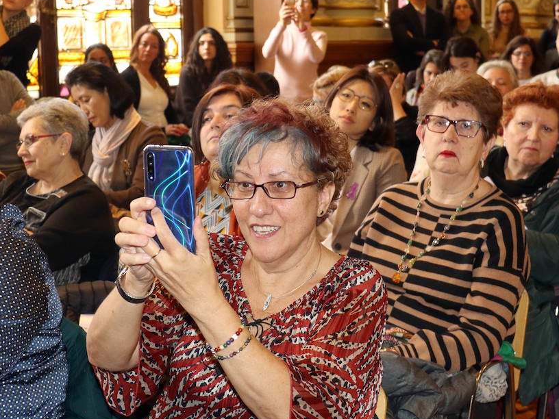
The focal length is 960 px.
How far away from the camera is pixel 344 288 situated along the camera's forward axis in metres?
1.87

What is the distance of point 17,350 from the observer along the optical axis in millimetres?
2099

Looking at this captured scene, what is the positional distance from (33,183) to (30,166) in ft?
0.89

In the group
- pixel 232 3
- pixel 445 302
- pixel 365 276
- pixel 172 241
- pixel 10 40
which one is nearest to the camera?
pixel 172 241

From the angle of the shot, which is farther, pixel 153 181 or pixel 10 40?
pixel 10 40

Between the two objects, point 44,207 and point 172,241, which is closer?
point 172,241

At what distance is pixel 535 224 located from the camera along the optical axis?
3263mm

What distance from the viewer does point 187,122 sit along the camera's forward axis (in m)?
6.48

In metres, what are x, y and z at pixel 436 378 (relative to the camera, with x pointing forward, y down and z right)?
(2.37, 0.41, 0.38)

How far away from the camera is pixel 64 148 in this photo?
3.42 meters

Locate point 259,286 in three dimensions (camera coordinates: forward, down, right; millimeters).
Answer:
(1969, 157, -42)

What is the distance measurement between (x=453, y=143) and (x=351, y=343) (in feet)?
4.01

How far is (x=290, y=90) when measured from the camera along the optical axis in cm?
749

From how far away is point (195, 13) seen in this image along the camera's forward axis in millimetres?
8253

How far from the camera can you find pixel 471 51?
648cm

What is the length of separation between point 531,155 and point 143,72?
365 cm

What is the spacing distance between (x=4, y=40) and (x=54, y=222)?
284 cm

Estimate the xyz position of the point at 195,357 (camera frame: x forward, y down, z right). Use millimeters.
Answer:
(1855, 284, -162)

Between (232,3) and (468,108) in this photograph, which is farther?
(232,3)

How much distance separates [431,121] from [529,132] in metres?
0.62

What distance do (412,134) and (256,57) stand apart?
3.60 m

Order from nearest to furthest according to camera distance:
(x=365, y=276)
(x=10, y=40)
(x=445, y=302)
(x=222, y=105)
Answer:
(x=365, y=276), (x=445, y=302), (x=222, y=105), (x=10, y=40)

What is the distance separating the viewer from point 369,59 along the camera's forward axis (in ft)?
29.9
